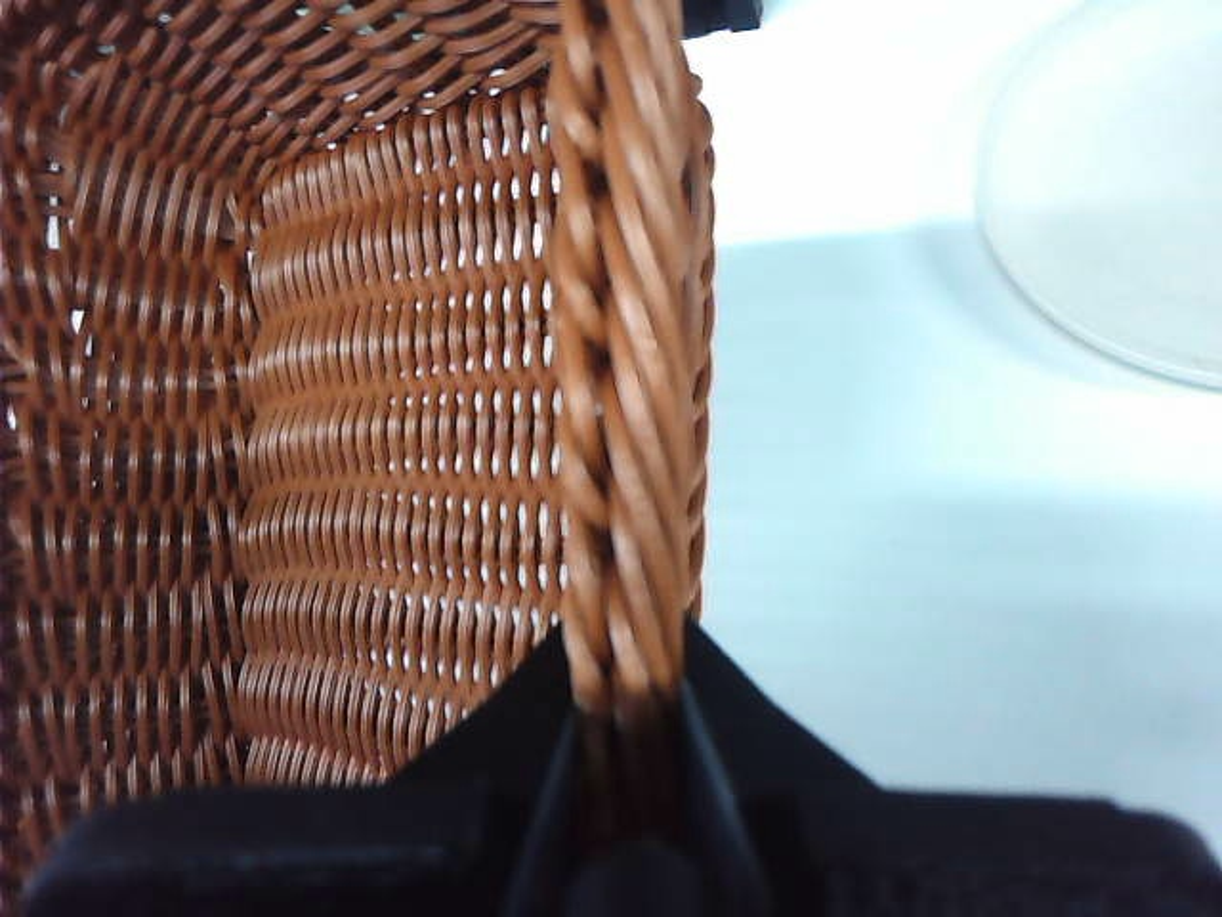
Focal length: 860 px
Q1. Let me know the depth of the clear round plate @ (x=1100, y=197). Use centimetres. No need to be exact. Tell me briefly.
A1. About 35 centimetres from the camera.

